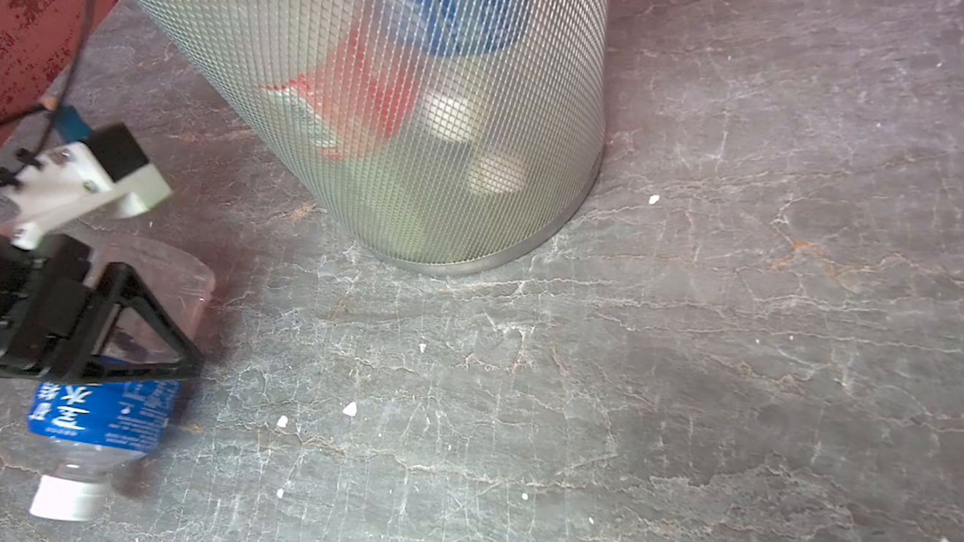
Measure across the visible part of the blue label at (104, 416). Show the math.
True size ≈ 3.5 cm
Opposite edges: (104, 383), (104, 445)
Apparent size = 445 - 383 = 62 px
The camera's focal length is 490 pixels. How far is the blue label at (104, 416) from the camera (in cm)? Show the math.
Depth = focal length * true size / apparent size = 490 * 3.5 / 62 = 27.7 cm
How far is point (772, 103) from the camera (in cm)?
34.5
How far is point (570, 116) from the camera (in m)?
0.27
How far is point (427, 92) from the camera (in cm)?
20.9
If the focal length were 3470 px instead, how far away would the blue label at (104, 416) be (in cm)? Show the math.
Depth = focal length * true size / apparent size = 3470 * 3.5 / 62 = 195.9 cm
